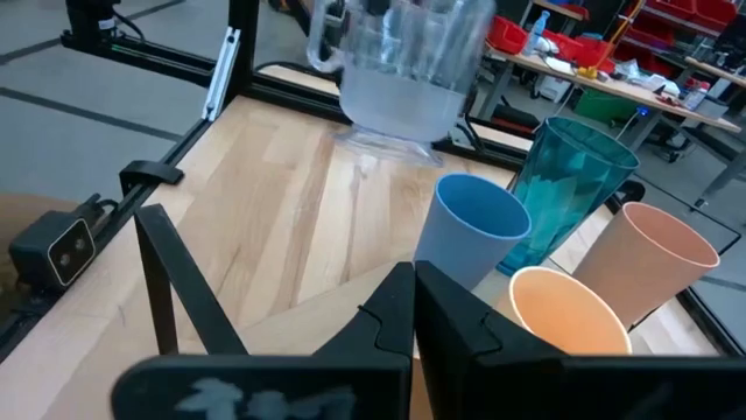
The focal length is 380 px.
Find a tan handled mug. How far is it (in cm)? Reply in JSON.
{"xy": [548, 302], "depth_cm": 28.6}
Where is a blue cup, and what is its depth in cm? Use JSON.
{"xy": [470, 256], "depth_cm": 28.5}
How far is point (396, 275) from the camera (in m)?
0.092
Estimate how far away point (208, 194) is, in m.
0.440
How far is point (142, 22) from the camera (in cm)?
287.6
